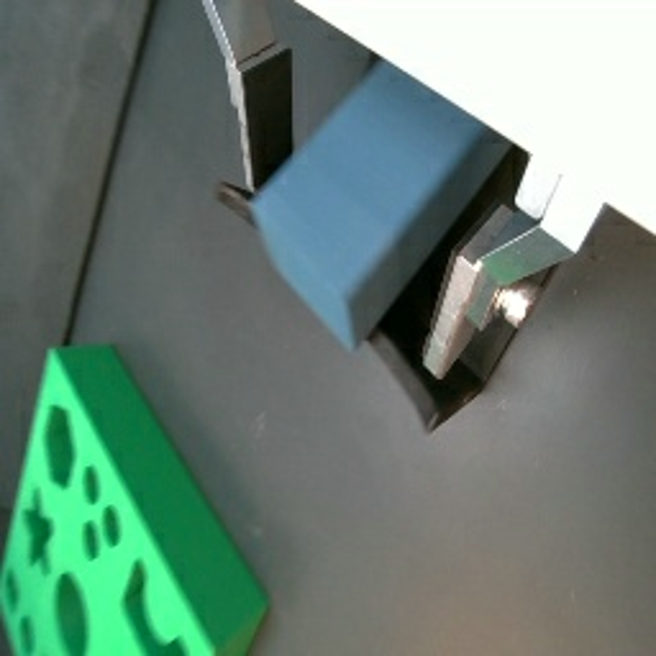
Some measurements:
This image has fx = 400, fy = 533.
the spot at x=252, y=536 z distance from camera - 27.5 cm
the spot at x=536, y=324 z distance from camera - 17.7 cm
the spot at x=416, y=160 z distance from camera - 14.1 cm
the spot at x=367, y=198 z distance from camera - 13.9 cm
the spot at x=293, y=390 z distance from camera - 25.3 cm
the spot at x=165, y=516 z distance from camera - 27.1 cm
